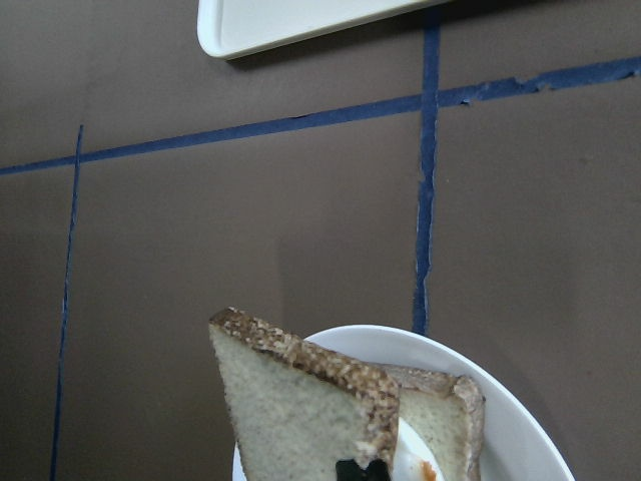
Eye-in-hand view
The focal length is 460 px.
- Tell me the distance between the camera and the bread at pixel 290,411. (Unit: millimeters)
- approx. 152 millimeters
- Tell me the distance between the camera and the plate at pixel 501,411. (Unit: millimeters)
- approx. 201 millimeters
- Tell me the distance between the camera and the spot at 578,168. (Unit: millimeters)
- approx. 222 millimeters
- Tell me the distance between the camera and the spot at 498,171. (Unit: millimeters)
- approx. 244 millimeters
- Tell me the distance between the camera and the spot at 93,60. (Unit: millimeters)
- approx. 498 millimeters
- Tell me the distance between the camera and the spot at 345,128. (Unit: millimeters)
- approx. 301 millimeters
